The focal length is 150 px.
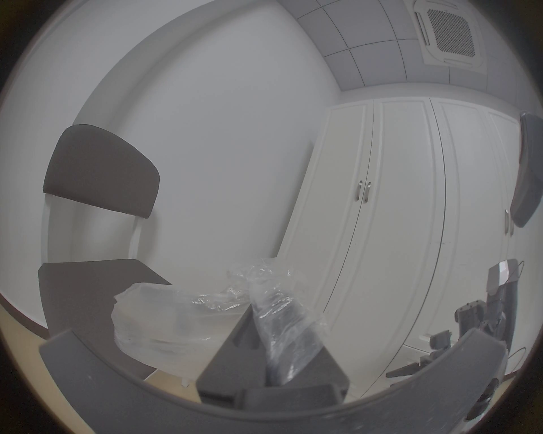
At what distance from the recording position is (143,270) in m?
0.373

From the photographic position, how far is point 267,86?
834 mm

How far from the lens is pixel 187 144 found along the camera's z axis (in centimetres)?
61.0

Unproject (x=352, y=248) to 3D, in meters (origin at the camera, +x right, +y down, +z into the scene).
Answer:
(0.380, 0.145, 0.627)

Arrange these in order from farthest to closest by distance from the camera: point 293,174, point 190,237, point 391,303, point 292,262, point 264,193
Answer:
point 293,174 → point 264,193 → point 292,262 → point 190,237 → point 391,303

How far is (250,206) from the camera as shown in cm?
95.7

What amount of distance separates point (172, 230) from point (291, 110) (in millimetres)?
1217

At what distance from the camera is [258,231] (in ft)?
3.410

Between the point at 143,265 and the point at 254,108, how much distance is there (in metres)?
1.033

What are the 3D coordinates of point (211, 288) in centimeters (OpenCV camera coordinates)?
(-38.6, 46.0, 85.2)

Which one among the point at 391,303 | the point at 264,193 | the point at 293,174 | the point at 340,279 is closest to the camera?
the point at 391,303

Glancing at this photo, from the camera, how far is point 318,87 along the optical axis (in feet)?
4.059

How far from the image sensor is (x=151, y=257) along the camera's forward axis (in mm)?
579

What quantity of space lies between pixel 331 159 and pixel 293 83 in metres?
0.847

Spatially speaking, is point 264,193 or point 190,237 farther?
point 264,193

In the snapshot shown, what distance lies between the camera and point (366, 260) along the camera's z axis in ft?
1.861

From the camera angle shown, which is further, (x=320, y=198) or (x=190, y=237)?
(x=320, y=198)

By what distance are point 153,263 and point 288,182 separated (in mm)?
1057

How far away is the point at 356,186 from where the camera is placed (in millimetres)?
693

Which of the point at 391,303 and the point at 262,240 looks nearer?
the point at 391,303

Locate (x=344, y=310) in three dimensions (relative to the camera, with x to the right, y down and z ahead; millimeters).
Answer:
(337, 425, 557)

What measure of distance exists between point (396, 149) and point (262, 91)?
91.7 cm

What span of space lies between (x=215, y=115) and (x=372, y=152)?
88.6 cm
